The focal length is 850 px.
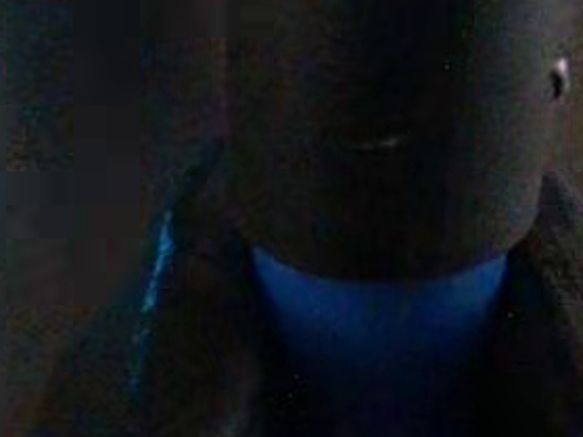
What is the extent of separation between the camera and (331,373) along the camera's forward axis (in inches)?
2.67

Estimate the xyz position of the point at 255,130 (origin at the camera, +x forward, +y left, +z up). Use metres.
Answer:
(0.060, 0.003, 0.006)

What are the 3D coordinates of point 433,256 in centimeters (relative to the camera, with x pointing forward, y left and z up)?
(6.1, -1.0, -0.3)

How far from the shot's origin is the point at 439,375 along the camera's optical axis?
0.225ft

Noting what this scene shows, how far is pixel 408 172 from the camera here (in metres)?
0.057

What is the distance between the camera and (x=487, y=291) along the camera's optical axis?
6.6 cm

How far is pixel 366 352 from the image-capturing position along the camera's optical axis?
66mm

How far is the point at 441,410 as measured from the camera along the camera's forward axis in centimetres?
7.1

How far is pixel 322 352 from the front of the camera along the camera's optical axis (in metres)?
0.067

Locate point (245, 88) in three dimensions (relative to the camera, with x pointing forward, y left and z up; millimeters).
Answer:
(59, 3, 9)

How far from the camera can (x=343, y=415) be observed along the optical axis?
2.77 inches

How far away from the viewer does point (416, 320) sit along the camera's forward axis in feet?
0.210
